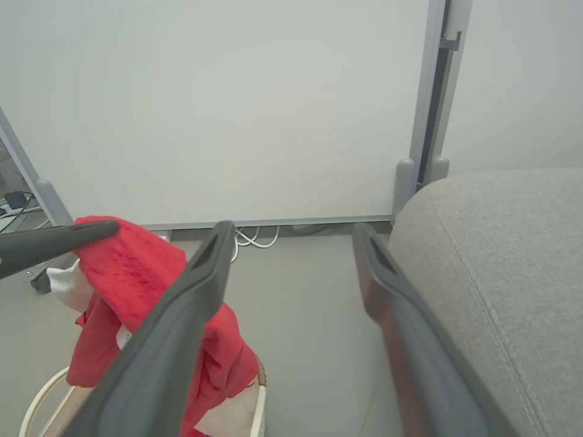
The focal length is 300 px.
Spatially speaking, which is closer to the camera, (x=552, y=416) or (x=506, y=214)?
(x=552, y=416)

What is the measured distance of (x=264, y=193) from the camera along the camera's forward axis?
784mm

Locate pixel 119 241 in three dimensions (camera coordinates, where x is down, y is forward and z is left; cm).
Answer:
(1.6, 20.5, 11.9)

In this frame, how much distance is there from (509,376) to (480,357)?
0.98 inches

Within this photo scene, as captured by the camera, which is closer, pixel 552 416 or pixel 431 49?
pixel 552 416

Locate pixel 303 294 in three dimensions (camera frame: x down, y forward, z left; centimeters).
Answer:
(18.0, 70.9, -2.9)

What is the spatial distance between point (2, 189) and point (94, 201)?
0.944 metres

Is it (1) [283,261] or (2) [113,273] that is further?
(1) [283,261]

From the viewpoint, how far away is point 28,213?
1123mm

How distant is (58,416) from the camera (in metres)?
0.397

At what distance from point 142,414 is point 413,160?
751 mm

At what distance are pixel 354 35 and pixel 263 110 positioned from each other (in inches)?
9.28

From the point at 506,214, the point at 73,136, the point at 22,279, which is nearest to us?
the point at 506,214

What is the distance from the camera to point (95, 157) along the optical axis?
0.745m

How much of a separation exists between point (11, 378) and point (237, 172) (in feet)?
2.129

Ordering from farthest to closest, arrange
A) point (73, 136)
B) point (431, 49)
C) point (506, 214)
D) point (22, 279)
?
point (22, 279), point (73, 136), point (431, 49), point (506, 214)

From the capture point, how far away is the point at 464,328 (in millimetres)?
251

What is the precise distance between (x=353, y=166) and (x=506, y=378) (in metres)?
0.576

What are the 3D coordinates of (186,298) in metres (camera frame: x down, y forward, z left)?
(0.020, 0.075, 0.026)

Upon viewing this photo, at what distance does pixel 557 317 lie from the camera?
8.32 inches

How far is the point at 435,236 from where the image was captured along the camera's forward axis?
0.345 metres

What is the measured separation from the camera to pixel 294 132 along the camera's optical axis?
0.680 m

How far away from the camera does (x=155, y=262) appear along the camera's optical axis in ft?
0.682
